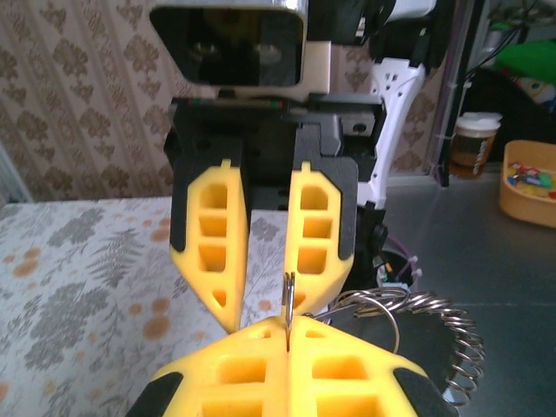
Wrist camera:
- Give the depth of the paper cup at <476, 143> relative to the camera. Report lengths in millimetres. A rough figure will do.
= 729
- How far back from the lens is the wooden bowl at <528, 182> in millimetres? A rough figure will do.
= 733
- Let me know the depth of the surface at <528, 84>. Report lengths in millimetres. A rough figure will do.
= 1133
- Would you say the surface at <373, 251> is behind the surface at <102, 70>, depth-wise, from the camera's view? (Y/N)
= N
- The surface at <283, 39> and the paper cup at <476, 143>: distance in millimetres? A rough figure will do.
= 765
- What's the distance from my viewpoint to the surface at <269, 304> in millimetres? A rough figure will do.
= 523
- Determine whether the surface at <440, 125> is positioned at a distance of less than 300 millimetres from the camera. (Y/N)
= N
